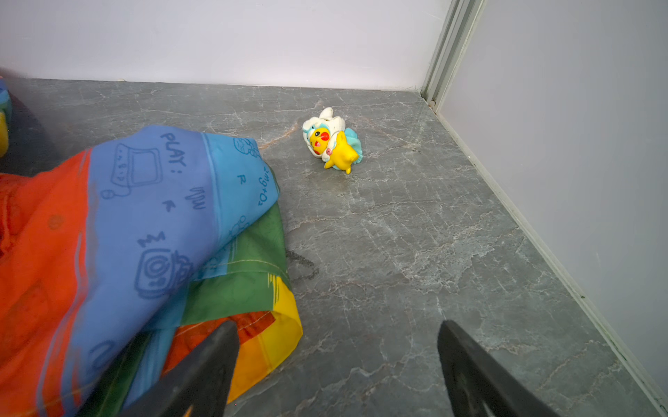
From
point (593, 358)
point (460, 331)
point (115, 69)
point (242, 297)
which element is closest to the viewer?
point (460, 331)

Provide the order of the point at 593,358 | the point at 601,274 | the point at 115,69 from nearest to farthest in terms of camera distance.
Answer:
the point at 593,358, the point at 601,274, the point at 115,69

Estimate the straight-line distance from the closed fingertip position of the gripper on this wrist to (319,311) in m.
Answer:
0.077

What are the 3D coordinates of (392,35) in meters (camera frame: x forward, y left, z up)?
(0.382, -0.089, 0.253)

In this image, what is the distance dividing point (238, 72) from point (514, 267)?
434 millimetres

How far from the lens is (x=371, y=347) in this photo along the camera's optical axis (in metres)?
0.156

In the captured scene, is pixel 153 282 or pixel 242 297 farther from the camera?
pixel 242 297

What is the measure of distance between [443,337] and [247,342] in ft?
0.396

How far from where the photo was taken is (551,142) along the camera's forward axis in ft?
0.825

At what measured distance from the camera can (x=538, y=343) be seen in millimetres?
169

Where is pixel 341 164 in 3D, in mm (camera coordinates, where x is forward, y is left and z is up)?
(241, -4, 35)

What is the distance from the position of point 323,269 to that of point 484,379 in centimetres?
13.4

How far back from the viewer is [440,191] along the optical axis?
25.9 cm

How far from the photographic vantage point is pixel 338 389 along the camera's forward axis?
0.460ft

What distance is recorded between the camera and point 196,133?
0.138 metres

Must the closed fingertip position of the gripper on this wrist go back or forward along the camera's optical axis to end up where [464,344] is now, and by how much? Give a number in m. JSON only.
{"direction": "back", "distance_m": 0.018}

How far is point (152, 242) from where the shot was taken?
0.105m

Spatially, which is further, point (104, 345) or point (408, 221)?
point (408, 221)

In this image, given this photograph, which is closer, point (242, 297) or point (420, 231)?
point (242, 297)

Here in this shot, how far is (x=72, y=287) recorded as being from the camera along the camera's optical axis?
0.300 feet

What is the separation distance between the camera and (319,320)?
16.3 centimetres

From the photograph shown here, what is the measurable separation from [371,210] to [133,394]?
193 mm

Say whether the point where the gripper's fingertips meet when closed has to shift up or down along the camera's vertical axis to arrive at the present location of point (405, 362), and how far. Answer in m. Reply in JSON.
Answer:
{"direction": "down", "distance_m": 0.048}

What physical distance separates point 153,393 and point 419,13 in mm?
479

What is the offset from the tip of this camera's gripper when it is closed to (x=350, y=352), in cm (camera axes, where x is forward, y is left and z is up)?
(5.9, -1.0, -4.2)

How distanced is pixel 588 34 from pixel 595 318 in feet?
0.791

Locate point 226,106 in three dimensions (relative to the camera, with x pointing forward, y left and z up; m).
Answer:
(0.320, 0.152, 0.121)
